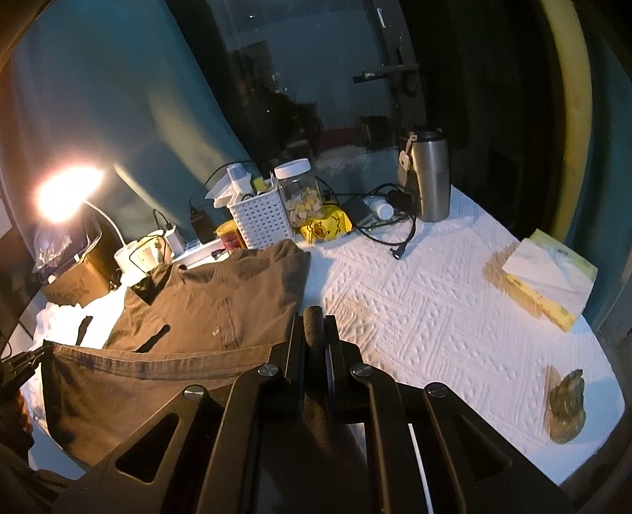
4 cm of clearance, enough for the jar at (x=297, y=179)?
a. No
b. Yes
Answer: a
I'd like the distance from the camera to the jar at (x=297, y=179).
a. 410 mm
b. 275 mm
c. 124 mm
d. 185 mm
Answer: a
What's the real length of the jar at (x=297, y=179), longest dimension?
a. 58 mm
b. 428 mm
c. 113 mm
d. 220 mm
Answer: c
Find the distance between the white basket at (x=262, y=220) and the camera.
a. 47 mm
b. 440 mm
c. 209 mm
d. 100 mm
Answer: b
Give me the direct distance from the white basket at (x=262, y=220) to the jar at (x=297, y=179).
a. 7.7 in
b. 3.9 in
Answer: b
